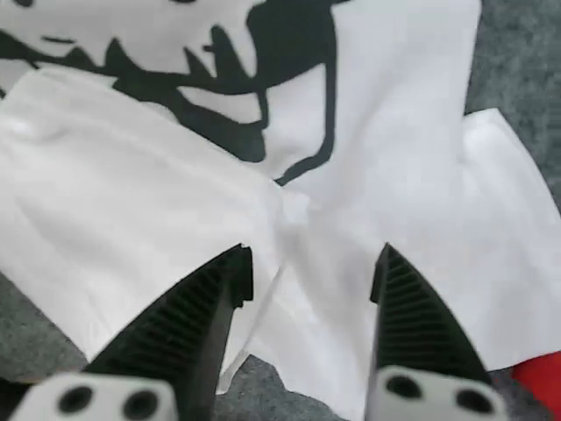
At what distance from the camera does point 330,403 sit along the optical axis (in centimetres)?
20.3

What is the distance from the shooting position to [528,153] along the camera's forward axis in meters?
0.144

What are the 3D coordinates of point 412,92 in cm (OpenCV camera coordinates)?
(4.6, -3.8, 13.4)

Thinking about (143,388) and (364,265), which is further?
(364,265)

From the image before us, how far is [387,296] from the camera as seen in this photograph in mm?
106

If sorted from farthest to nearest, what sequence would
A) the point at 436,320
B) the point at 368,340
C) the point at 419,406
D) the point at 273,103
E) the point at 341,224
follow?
1. the point at 368,340
2. the point at 341,224
3. the point at 273,103
4. the point at 436,320
5. the point at 419,406

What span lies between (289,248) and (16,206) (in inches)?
4.24

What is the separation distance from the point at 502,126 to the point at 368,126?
46mm

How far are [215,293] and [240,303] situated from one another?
2.2 centimetres

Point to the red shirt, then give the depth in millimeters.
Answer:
(538,375), 182 millimeters

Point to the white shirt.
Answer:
[131, 202]

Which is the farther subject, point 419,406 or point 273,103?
point 273,103

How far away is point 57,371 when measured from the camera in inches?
8.16

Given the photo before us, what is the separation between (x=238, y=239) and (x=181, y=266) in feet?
0.090

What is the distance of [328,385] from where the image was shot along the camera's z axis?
19.7 cm

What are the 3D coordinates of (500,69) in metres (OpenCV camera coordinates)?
(0.074, -0.044, 0.131)

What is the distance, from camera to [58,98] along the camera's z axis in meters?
0.139

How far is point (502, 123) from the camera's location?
13.9 cm

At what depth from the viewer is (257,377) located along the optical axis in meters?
0.202
